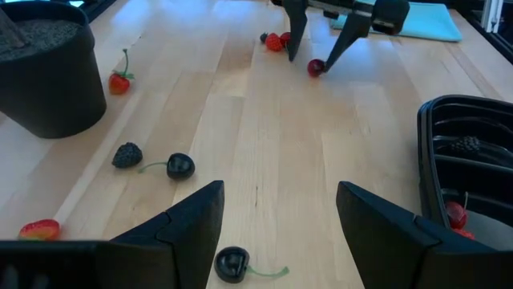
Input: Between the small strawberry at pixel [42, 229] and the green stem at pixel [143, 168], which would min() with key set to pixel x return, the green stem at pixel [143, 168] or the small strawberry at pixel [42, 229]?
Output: the small strawberry
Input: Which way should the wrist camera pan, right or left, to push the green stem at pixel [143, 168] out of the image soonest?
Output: right
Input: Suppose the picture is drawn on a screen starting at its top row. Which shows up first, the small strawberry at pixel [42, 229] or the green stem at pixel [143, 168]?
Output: the green stem
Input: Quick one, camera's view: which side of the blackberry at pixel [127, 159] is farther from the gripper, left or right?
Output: left
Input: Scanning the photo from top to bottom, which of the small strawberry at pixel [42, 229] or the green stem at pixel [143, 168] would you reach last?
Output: the small strawberry
